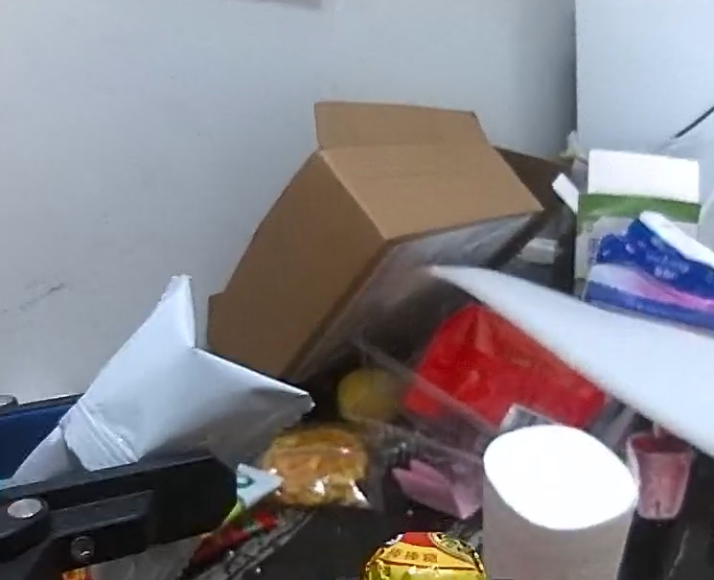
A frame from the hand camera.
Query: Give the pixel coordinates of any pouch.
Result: (170, 390)
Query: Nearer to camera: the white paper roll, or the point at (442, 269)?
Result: white paper roll
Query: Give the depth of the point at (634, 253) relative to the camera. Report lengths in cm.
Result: 47.5
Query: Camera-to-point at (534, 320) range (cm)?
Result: 36.5
